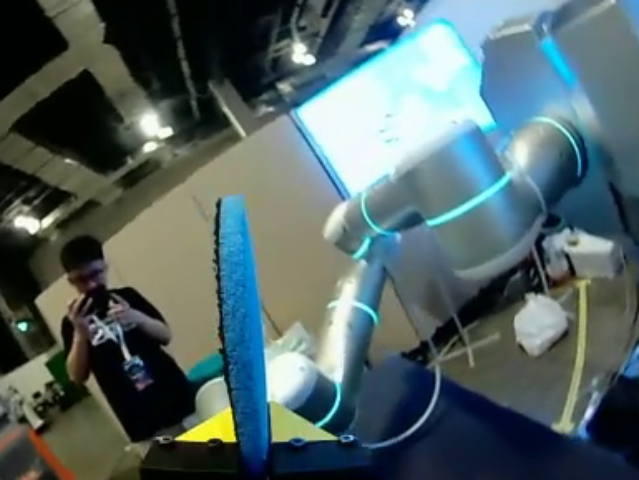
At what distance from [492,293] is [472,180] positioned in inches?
99.59

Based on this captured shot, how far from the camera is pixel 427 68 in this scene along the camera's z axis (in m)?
1.67

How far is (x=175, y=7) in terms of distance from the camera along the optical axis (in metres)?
3.44

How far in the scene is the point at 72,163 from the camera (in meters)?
4.80

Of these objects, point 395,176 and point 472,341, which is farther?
point 472,341

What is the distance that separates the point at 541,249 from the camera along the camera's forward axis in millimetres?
2215

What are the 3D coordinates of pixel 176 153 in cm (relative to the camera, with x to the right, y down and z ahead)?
(-273.5, -174.5, 633.7)

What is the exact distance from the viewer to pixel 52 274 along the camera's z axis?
19.289ft

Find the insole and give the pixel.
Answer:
(241,309)

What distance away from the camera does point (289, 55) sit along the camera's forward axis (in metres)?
5.79

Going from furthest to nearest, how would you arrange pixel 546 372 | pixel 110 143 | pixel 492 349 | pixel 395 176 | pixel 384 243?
pixel 110 143 > pixel 492 349 > pixel 546 372 > pixel 384 243 > pixel 395 176

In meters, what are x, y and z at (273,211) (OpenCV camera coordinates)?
(-0.290, -0.179, 2.196)

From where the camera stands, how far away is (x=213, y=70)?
5.16 m

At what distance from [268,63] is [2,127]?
14.763 feet

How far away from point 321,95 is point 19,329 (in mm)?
6962

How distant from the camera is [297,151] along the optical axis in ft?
7.12

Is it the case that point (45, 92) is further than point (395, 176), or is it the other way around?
point (45, 92)

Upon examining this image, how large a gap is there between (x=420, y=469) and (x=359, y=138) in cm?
168.3
